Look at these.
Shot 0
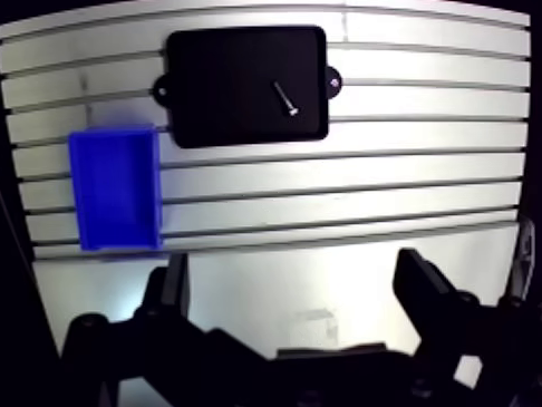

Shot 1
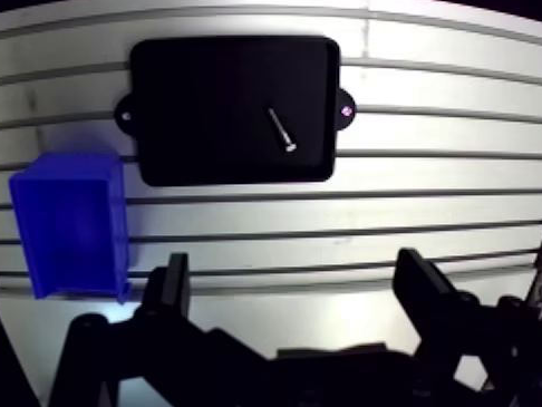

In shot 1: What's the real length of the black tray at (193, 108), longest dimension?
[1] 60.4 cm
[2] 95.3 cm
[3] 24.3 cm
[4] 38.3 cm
[3] 24.3 cm
